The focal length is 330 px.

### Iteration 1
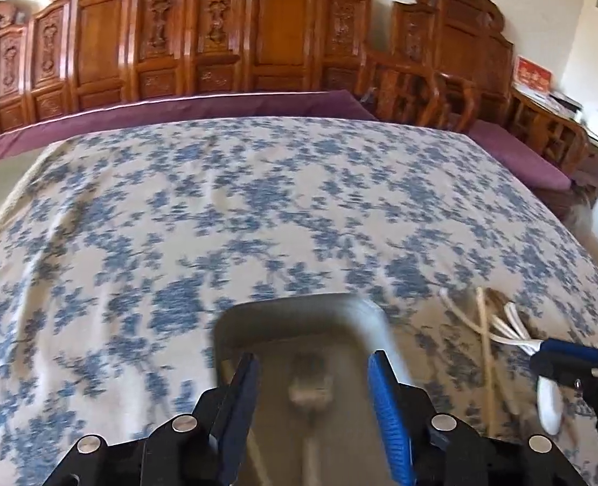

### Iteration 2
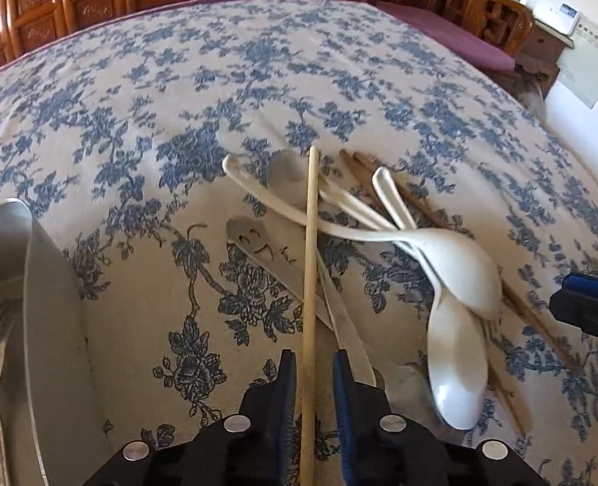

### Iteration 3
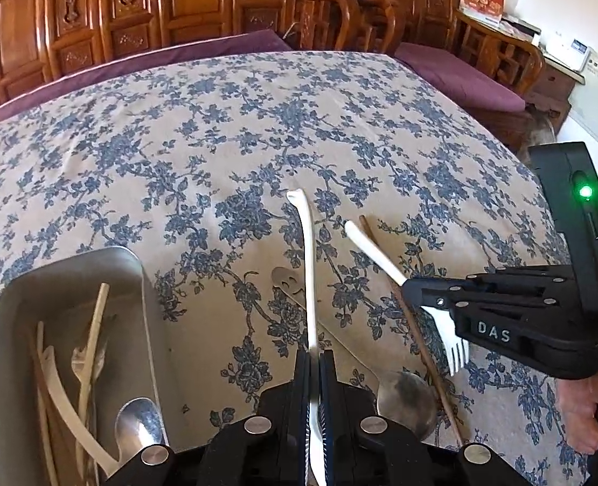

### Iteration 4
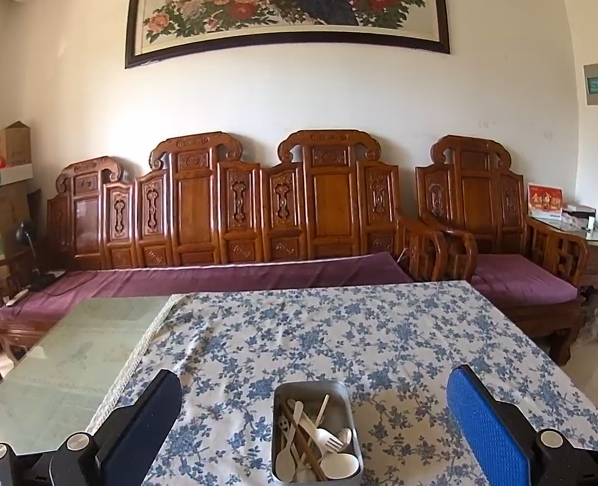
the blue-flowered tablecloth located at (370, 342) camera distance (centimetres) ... 73
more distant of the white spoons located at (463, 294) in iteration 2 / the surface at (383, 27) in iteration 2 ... surface at (383, 27) in iteration 2
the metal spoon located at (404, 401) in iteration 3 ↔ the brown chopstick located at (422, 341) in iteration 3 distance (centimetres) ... 5
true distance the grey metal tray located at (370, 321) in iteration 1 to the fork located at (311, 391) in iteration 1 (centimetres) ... 7
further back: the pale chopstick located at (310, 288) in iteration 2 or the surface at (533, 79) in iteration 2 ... surface at (533, 79) in iteration 2
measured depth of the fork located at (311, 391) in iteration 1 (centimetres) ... 21
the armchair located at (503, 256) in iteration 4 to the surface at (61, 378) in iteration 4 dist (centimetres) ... 195
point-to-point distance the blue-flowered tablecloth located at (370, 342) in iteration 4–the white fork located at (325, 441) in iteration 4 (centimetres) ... 34
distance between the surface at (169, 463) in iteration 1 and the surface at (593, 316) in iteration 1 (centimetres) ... 51
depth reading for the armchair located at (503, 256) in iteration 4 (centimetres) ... 155
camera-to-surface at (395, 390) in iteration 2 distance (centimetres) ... 13
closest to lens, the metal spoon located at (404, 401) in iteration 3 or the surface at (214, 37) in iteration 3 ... metal spoon located at (404, 401) in iteration 3
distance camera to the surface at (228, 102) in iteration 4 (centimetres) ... 161
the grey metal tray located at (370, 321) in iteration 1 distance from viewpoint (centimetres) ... 24
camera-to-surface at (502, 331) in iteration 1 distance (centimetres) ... 28
